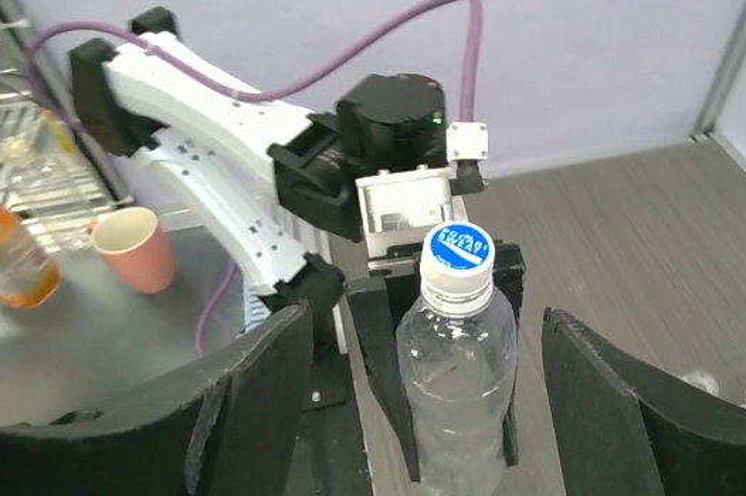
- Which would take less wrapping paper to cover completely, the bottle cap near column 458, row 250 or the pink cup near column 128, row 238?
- the bottle cap
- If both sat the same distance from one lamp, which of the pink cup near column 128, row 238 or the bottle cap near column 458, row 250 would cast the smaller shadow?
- the bottle cap
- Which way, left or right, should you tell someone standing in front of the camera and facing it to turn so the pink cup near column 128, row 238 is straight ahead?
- right
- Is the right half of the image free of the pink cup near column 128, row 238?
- yes
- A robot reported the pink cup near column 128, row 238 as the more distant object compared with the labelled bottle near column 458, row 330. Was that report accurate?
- yes
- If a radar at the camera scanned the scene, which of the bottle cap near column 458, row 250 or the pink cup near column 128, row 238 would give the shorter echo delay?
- the bottle cap
